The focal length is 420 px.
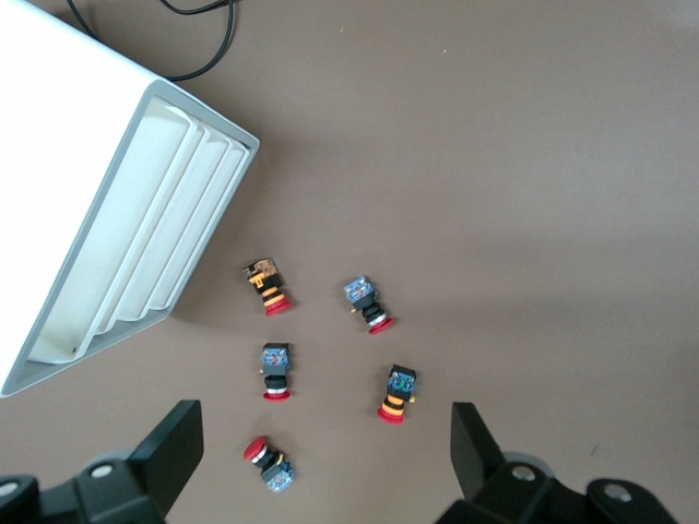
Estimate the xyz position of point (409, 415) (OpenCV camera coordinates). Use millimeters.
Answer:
(82, 217, 615)

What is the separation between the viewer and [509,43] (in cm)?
55.2

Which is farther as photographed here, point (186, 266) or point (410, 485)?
point (410, 485)

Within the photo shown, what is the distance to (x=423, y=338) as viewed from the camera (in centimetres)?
60.1

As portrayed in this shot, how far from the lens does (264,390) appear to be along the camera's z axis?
2.035 ft

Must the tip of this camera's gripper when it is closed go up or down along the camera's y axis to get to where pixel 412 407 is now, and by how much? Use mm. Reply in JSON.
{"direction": "down", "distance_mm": 143}

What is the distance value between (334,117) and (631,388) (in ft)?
1.86

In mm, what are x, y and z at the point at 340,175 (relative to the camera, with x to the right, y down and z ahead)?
(-17, -125, 579)

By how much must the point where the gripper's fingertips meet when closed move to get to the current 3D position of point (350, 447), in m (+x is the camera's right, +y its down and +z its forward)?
(0.006, 0.205, 0.461)

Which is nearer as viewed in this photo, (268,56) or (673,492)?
(268,56)

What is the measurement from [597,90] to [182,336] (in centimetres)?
66.6

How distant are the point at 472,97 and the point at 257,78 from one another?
29.0 cm

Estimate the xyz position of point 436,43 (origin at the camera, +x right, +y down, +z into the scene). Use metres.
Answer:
(0.110, -0.295, 0.555)

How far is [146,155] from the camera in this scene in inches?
14.41

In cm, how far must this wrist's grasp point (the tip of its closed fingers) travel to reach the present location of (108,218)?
30.4

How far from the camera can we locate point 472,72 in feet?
1.83

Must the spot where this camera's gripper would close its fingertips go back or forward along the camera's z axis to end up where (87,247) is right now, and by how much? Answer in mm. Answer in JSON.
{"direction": "forward", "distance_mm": 195}

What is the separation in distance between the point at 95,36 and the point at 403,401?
653 millimetres

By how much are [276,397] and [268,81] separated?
17.20 inches

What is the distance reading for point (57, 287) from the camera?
1.102 ft

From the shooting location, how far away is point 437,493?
62.8cm

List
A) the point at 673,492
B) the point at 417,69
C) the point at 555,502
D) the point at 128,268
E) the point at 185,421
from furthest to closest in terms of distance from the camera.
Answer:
the point at 673,492, the point at 417,69, the point at 128,268, the point at 185,421, the point at 555,502

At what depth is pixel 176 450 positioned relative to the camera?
0.427 ft

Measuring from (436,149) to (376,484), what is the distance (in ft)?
1.62

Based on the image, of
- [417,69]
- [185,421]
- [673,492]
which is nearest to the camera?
[185,421]

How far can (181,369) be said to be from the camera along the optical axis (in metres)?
0.62
